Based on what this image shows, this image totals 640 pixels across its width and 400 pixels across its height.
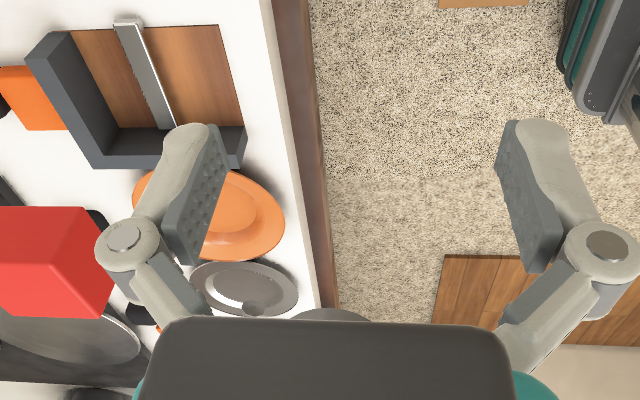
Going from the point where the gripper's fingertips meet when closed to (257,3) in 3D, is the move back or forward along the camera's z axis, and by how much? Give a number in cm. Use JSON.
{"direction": "forward", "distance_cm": 17.5}

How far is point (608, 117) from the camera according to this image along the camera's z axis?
1.111m

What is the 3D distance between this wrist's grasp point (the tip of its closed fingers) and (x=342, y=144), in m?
1.506

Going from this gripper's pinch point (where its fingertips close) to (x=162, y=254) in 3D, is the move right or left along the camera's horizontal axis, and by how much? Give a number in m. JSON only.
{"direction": "left", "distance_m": 0.041}

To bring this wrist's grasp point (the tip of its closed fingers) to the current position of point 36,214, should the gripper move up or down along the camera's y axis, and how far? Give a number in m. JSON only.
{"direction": "down", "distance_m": 0.022}

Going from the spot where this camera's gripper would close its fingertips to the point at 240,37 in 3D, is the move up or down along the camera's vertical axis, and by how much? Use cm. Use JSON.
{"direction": "up", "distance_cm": 9.6}

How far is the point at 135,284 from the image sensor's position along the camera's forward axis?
90 millimetres

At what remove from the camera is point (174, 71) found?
335mm

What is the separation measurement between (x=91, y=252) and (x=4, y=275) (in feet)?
0.119

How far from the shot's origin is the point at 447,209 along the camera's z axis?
1824 millimetres

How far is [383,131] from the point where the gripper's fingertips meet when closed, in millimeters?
1466

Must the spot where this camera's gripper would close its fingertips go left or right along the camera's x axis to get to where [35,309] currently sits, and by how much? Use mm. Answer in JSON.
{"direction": "left", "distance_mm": 153}

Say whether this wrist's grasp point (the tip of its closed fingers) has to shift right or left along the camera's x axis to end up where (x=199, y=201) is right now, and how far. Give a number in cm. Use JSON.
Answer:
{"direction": "left", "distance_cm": 3.8}

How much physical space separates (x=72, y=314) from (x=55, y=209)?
55mm

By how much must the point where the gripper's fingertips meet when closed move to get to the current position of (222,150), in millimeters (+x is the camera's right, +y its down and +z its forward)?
(-35, 2, 1)

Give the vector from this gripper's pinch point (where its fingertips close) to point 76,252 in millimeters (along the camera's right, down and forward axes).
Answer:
(-124, 39, 97)

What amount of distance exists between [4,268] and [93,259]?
37mm

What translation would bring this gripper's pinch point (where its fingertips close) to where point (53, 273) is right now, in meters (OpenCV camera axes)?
(-0.127, 0.047, 0.084)

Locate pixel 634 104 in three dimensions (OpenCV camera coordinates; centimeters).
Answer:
(69.0, -20.9, 100.8)

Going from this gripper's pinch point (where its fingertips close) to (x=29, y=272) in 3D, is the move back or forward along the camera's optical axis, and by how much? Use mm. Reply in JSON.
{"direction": "forward", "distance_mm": 85}
